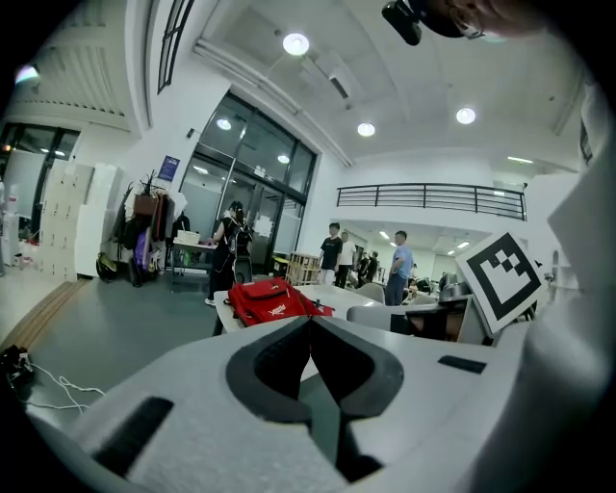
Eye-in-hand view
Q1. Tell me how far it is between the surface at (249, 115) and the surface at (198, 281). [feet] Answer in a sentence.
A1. The distance is about 13.3 feet.

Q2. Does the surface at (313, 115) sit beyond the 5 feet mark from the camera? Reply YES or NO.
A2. YES.

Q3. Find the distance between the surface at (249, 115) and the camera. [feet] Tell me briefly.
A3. Depth: 9.2 feet.

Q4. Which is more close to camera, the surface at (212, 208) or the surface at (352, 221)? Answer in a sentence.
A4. I'd say the surface at (212, 208).

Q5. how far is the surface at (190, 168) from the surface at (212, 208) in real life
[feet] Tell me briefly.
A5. Just about 3.1 feet.

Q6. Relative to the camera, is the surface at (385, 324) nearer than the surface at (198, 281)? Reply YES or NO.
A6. YES.

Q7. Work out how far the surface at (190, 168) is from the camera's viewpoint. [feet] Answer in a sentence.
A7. It's 7.2 feet away.

